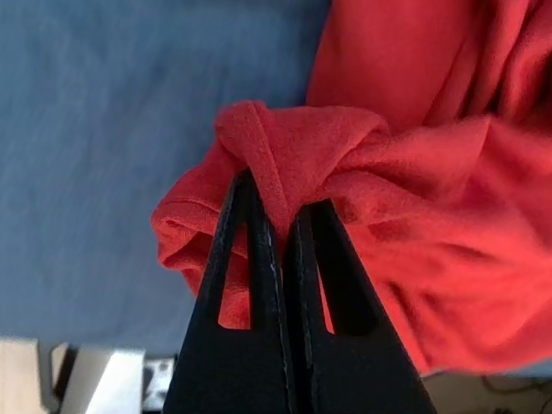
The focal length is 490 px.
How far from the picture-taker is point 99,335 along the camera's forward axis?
0.716 feet

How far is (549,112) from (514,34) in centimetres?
3.6

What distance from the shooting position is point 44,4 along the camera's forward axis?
134 mm

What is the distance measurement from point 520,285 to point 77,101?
17.9 cm

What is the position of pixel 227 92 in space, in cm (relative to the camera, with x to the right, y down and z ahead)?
(-1.7, -3.8, 16.2)

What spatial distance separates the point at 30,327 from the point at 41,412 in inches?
35.70

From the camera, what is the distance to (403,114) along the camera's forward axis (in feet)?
0.55

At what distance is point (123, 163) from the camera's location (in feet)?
0.54

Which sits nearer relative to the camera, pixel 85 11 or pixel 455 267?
pixel 85 11

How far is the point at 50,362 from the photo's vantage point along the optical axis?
634 mm

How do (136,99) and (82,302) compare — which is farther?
(82,302)

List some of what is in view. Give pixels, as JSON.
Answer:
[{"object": "folded-over hem", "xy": [276, 154]}]

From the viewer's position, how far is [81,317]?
0.20m

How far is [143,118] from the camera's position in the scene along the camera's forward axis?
6.23 inches

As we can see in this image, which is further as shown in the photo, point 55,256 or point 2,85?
point 55,256

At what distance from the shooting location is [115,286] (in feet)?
0.63

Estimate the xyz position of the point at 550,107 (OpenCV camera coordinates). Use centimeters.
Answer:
(9.6, -3.5, 18.0)

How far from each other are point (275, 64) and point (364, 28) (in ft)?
0.10
